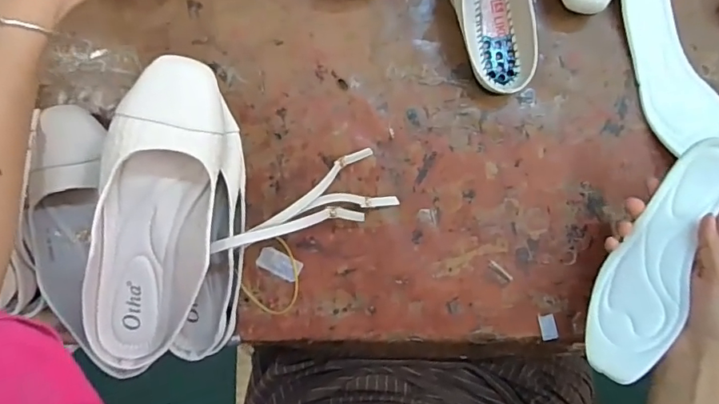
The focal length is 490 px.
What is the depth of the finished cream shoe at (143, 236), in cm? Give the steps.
Opposite edges: (178, 56), (131, 376)
Actual size parallel to the image plane ≈ 24.3 cm
Size in pixels = √((178 - 131)² + (376 - 56)²) = 323 px
Distance = focal length · actual size / size in pixels = 490 · 24.3 / 323 = 36.9 cm
